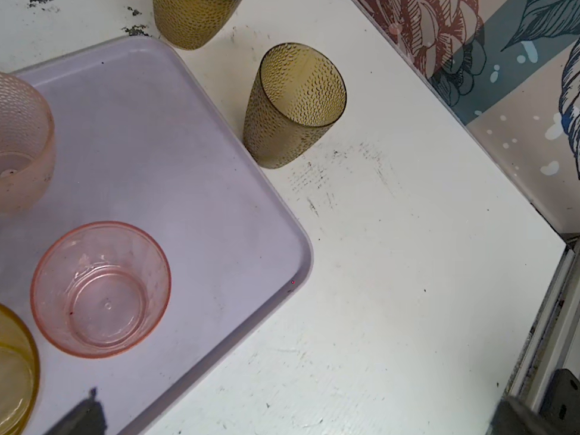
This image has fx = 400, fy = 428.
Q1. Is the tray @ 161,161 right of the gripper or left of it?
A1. left

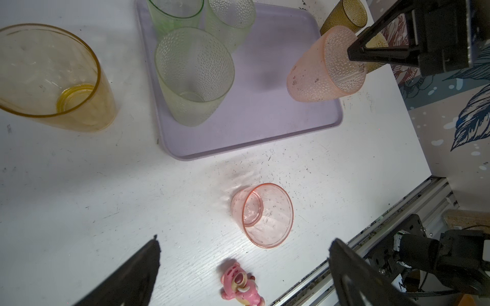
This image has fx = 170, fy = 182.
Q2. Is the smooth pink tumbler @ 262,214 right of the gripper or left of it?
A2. right

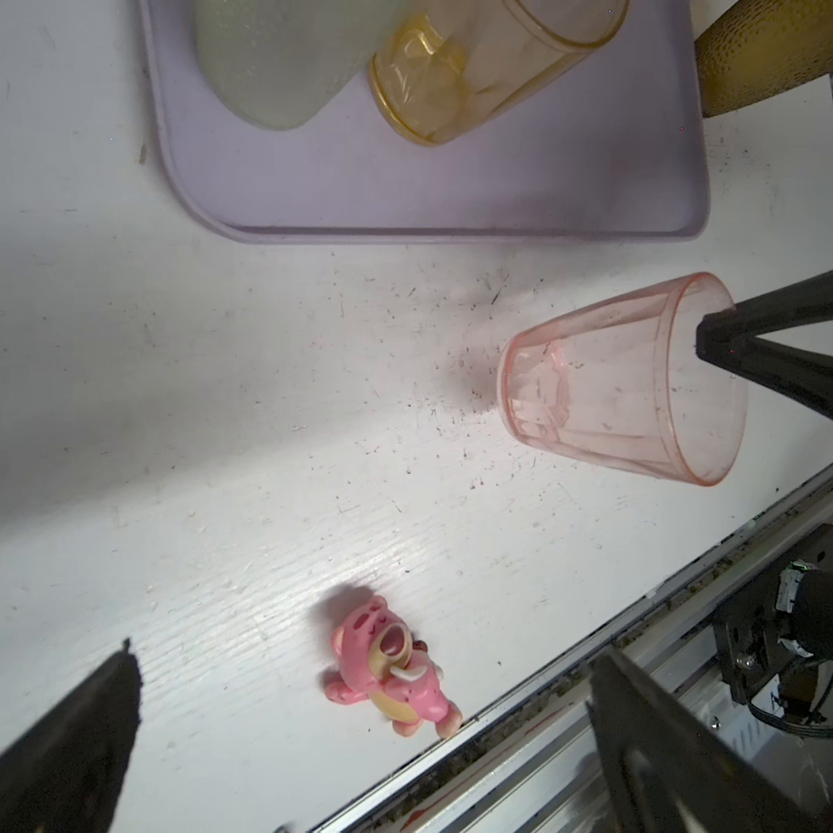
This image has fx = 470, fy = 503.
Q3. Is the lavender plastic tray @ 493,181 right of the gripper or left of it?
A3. right

